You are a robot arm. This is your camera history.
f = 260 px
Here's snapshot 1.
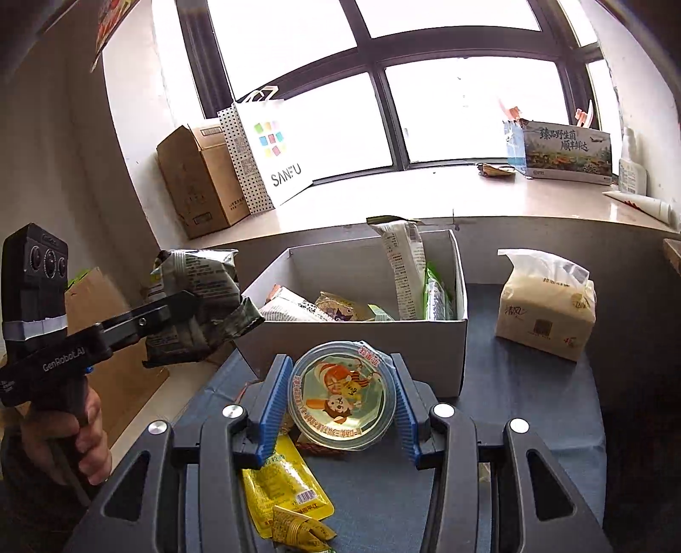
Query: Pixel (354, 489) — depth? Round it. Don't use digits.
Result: twenty-one centimetres
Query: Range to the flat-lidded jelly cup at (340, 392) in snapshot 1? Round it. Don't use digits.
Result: ten centimetres
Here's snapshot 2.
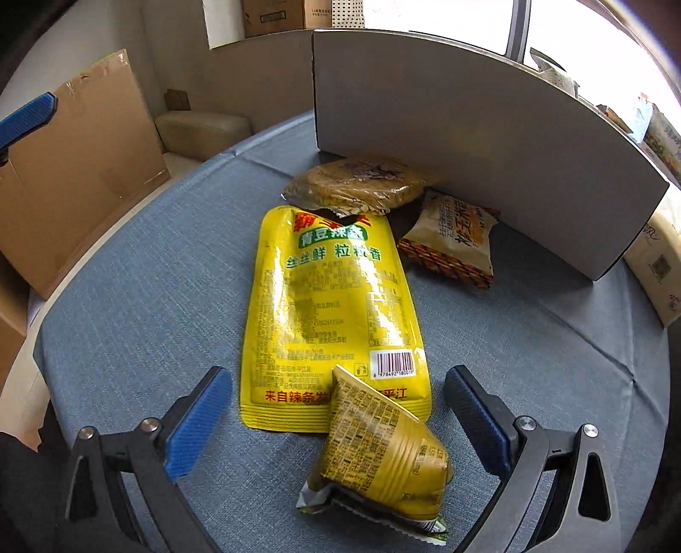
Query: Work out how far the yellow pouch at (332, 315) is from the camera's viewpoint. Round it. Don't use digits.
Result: eleven centimetres
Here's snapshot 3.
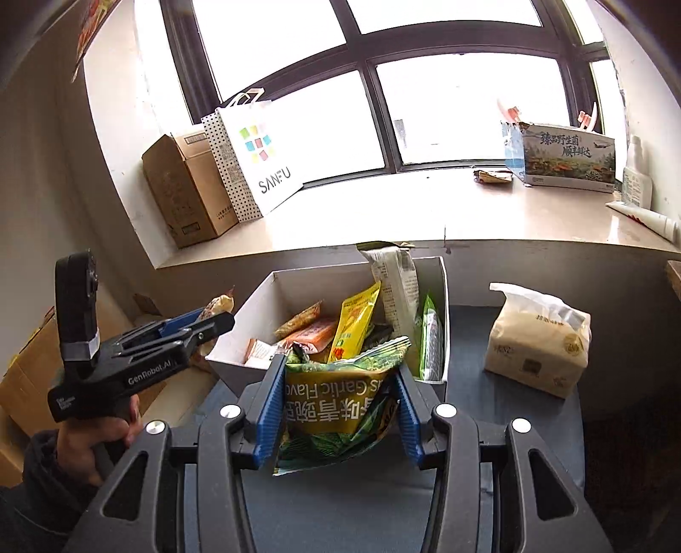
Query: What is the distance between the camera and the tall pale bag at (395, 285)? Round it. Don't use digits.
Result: thirty-three centimetres
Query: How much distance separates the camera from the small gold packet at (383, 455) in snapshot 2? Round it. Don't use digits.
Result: seven centimetres
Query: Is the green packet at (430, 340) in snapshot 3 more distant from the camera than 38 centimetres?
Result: nope
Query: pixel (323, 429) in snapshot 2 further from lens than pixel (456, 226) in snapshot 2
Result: nope
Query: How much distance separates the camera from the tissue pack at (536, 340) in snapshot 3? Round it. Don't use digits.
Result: twenty-three centimetres
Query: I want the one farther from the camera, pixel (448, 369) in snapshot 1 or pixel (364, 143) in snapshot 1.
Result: pixel (364, 143) in snapshot 1
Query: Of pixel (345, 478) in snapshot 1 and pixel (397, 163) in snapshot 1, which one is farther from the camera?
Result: pixel (397, 163) in snapshot 1
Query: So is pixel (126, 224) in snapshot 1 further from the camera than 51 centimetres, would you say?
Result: yep
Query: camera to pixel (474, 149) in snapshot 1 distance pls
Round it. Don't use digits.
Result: seventy-three centimetres
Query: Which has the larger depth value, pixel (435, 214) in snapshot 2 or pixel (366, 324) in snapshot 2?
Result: pixel (435, 214) in snapshot 2
